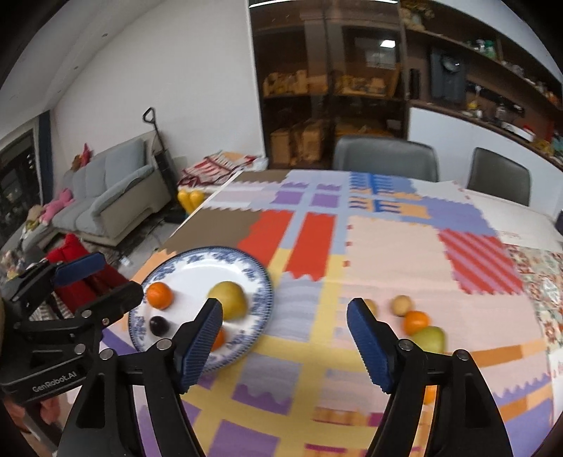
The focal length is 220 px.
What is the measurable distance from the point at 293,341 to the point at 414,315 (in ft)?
0.470

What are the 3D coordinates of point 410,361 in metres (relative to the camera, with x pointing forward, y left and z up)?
(0.061, -0.046, -0.044)

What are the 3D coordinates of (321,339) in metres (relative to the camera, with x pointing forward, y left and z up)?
(0.229, -0.042, -0.110)

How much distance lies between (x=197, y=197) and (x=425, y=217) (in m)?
1.155

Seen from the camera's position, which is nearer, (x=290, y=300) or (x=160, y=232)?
(x=290, y=300)

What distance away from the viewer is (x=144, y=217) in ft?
5.730

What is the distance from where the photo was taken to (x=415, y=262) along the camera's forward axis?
1.003ft

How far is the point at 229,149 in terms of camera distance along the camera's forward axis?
163.7 cm

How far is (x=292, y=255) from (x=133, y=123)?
240.6 cm

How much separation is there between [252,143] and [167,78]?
1.060 metres

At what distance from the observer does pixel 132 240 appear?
173.8cm

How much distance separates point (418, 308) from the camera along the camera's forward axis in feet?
0.785

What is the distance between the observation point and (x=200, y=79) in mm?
1272

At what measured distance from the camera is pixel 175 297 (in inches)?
11.23

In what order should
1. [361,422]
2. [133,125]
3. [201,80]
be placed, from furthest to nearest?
1. [133,125]
2. [201,80]
3. [361,422]

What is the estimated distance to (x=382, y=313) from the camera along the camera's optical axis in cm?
24.4

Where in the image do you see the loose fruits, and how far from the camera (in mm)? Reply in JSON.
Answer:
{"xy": [417, 322], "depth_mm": 200}

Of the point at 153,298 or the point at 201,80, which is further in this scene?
the point at 201,80
